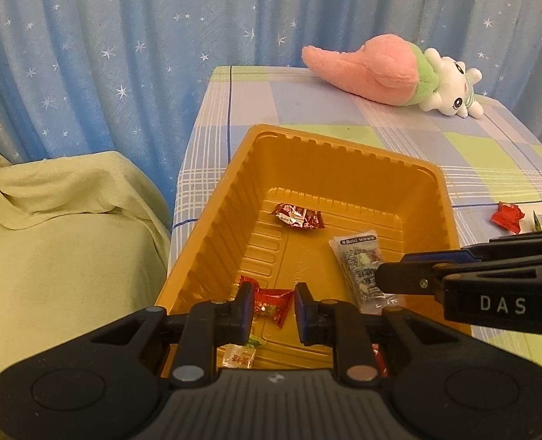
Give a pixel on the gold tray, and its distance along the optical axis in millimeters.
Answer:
(244, 156), 273 millimeters

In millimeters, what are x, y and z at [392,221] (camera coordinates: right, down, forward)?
(137, 2, 315)

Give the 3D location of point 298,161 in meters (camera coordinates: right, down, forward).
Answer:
(0.030, -0.064, 0.314)

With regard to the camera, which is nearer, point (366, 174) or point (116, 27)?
point (366, 174)

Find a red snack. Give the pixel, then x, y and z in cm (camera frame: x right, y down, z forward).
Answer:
(508, 216), at (32.0, -0.3, 30.5)

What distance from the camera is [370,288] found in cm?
23.4

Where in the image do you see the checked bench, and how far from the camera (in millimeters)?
(494, 164), 409 millimeters

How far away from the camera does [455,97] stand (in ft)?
1.502

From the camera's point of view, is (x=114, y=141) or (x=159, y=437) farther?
(x=114, y=141)

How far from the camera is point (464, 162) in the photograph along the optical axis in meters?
0.403

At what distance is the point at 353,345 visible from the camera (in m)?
0.071

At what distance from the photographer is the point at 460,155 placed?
16.28 inches

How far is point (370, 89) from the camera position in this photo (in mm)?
472

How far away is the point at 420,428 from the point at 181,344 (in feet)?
0.200

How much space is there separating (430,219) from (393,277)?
13.6 centimetres

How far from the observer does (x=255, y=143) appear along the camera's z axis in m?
0.294

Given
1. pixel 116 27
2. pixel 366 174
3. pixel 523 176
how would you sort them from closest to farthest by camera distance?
pixel 366 174 → pixel 523 176 → pixel 116 27

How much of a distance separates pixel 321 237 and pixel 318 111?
258 millimetres

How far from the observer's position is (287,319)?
23.9 cm

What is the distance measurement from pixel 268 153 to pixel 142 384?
28.1 centimetres
